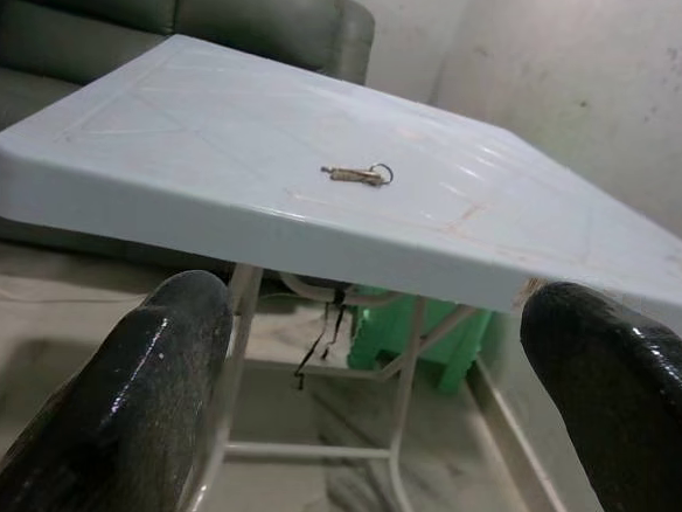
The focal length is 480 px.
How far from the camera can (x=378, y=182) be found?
447mm

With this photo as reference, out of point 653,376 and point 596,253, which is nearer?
point 653,376

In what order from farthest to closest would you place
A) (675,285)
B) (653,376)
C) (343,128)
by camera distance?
(343,128)
(675,285)
(653,376)

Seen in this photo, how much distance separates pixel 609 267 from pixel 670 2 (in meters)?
0.92

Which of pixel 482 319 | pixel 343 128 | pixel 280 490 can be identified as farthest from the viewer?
pixel 482 319

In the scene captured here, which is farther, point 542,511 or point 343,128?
point 542,511

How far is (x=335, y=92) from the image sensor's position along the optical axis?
827 mm

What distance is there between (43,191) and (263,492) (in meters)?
0.80

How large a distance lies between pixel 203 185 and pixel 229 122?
0.18m

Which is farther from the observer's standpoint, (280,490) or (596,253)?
(280,490)

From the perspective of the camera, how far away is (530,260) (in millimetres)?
390

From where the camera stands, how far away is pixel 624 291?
1.319ft

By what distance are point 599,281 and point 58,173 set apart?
1.359ft

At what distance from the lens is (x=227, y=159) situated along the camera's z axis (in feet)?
1.26

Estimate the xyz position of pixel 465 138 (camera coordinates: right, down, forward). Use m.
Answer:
(0.216, -0.203, 0.821)

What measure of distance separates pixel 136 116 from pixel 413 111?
611mm

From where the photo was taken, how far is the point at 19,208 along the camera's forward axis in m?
0.29

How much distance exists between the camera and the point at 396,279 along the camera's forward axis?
343 mm

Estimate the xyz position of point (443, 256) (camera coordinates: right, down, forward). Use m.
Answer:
(0.075, 0.001, 0.346)

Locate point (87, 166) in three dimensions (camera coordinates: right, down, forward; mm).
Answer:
(-158, -55, 296)

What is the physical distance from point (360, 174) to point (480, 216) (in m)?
0.12

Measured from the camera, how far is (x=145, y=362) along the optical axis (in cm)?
6.5

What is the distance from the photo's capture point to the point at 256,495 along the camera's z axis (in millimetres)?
905
